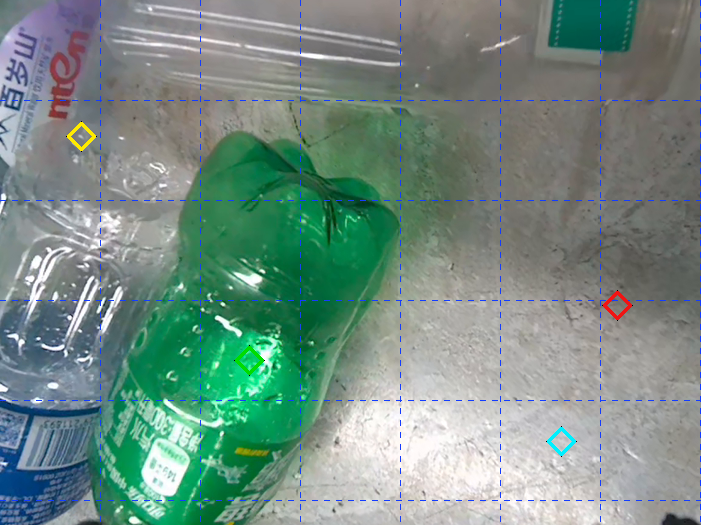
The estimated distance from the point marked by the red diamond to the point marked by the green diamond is 108 mm.
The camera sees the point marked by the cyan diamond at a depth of 179 mm.
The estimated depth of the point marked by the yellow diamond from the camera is 196 mm.
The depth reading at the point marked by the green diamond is 154 mm.
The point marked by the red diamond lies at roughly 169 mm from the camera.
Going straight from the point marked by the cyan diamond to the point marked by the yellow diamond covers 183 mm.
